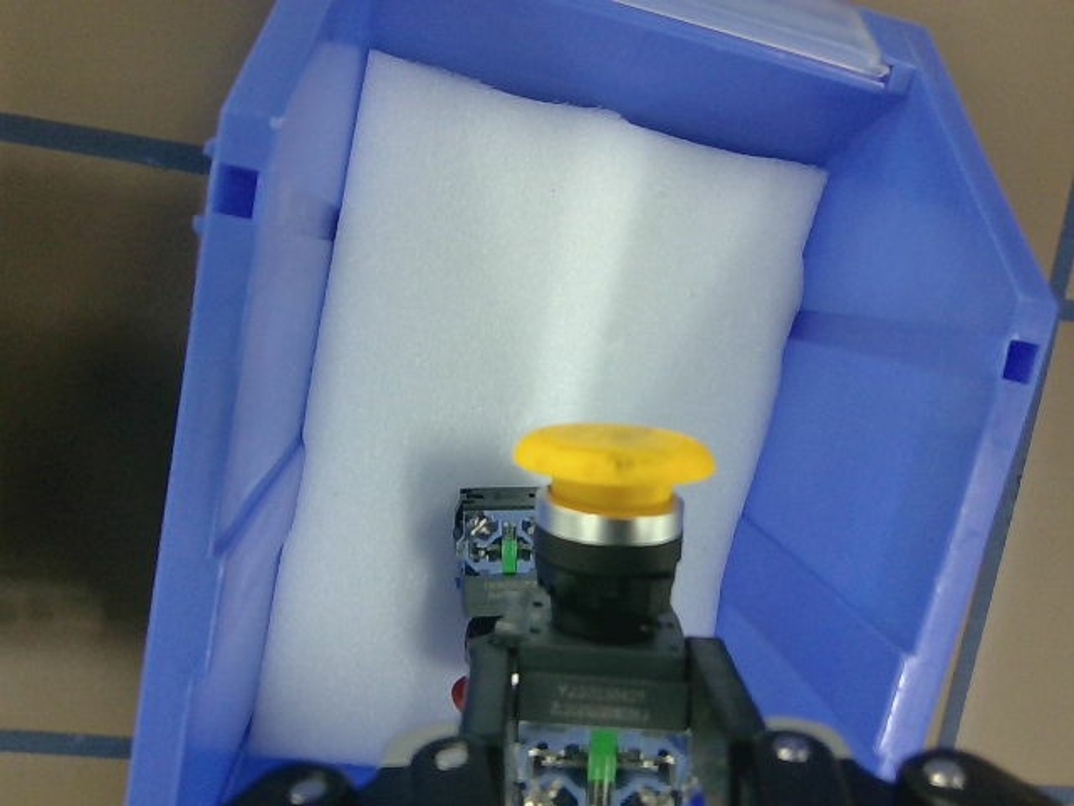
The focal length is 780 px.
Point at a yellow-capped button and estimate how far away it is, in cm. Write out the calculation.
Pixel: (621, 471)
Endpoints: (531, 470), (714, 470)
Span in the image = 714 − 531 = 183 px
True span ≈ 3.8 cm
Distance from the camera = focal length × true span ÷ span in the image = 780 × 3.8 ÷ 183 = 16.2 cm
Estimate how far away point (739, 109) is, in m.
0.271
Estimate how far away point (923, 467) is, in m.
0.222
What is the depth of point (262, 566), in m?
0.245
